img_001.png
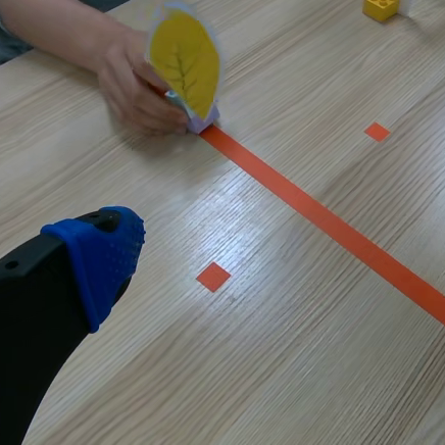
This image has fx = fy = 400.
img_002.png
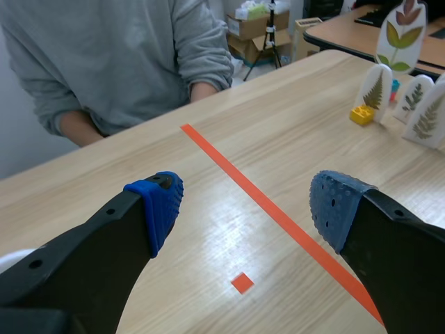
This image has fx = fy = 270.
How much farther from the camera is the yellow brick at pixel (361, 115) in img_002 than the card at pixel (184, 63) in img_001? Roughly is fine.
21 centimeters
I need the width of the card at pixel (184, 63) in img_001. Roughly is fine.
7 centimeters
